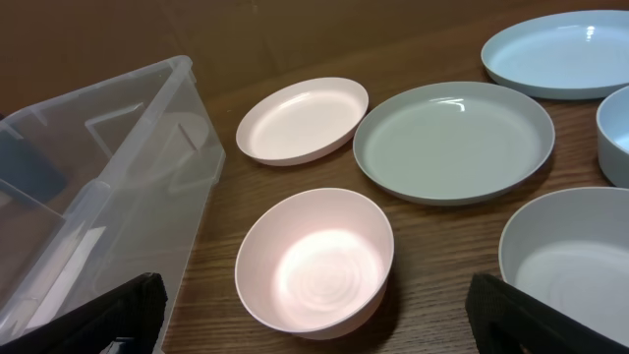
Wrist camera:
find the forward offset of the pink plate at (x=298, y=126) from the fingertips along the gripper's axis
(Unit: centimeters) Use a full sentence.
For the fingertips to be even with the pink plate at (x=298, y=126), the arm must advance 36.8 cm.

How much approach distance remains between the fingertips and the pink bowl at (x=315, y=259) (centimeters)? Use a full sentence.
The forward offset of the pink bowl at (x=315, y=259) from the gripper's fingertips along the gripper's axis is 15.3 cm.

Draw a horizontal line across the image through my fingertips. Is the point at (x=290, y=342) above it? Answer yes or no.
No.

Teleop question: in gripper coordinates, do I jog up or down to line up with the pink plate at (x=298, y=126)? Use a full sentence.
In the tool frame, pointing straight at the pink plate at (x=298, y=126) requires the gripper to move down.

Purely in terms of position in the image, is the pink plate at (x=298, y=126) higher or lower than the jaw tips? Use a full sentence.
In the image, the pink plate at (x=298, y=126) appears higher than the jaw tips.

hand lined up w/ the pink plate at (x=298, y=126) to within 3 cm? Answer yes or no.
No.

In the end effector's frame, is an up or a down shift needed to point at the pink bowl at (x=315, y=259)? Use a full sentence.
In the end effector's frame, pointing straight at the pink bowl at (x=315, y=259) requires the gripper to move down.

